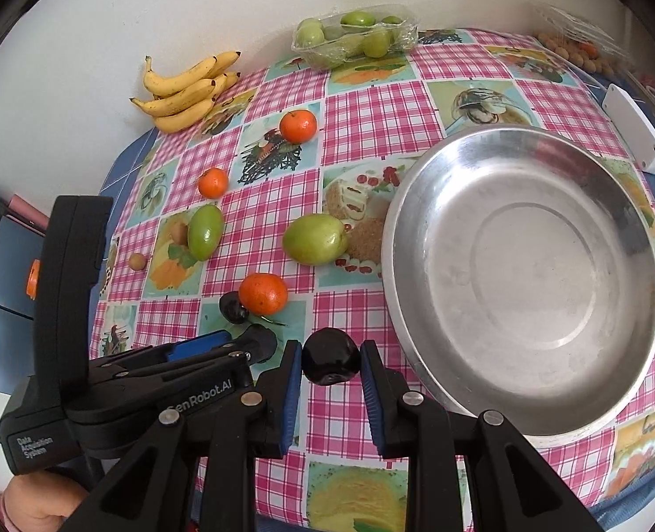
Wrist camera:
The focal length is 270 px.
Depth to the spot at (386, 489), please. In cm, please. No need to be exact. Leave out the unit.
13
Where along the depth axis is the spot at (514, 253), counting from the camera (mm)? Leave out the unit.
165
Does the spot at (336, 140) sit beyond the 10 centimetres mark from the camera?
yes
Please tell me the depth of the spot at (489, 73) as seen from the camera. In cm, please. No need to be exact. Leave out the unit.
23
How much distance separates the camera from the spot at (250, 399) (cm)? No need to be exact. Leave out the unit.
7
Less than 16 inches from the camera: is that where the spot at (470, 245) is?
yes
